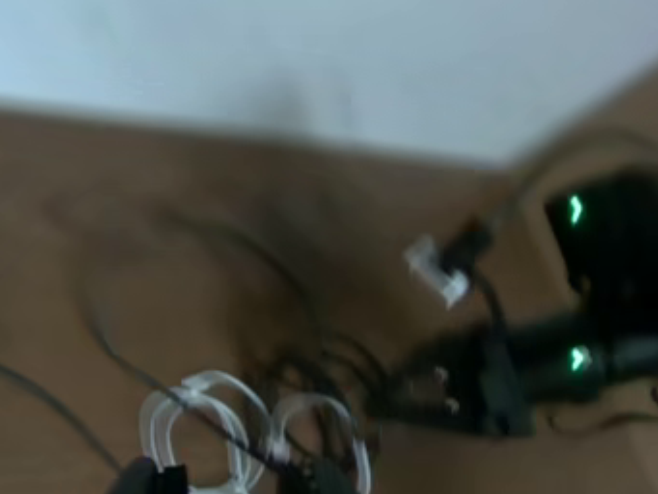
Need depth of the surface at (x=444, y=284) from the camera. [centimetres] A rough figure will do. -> The surface at (x=444, y=284) sits about 42 cm away.
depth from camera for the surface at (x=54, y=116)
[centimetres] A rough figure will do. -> Around 55 cm.
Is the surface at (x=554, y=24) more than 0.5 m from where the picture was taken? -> yep
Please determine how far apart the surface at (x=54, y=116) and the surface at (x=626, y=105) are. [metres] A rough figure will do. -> It's about 0.81 m.
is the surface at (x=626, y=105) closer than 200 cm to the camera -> yep
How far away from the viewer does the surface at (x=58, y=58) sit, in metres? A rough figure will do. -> It's roughly 0.50 m from the lens.
